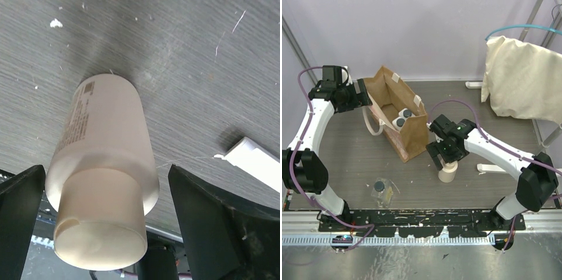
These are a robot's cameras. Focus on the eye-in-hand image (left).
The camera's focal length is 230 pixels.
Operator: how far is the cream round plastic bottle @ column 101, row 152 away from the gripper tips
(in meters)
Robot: 0.028 meters
